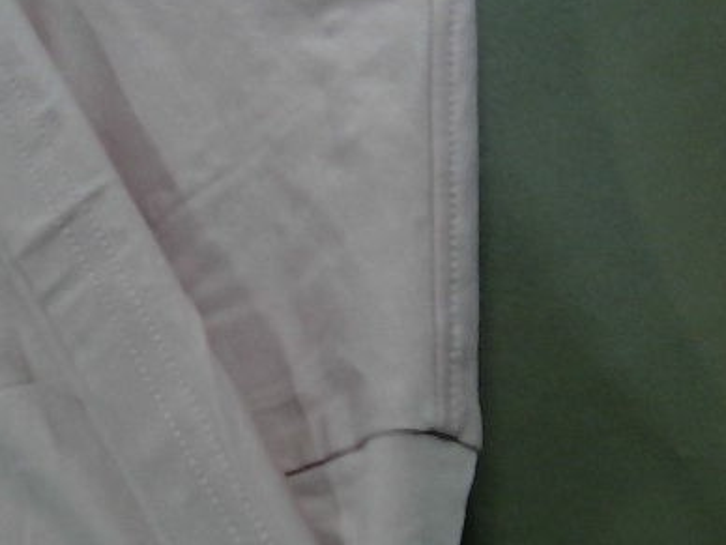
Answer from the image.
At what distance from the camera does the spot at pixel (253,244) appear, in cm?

It's about 19.8 cm away.

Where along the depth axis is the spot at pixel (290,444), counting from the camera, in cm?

Roughly 19.3 cm.

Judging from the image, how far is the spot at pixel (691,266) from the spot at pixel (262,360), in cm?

9.7 cm

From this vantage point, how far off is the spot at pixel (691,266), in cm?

Its depth is about 19.7 cm.

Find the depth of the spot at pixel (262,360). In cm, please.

I'd say 19.7 cm.

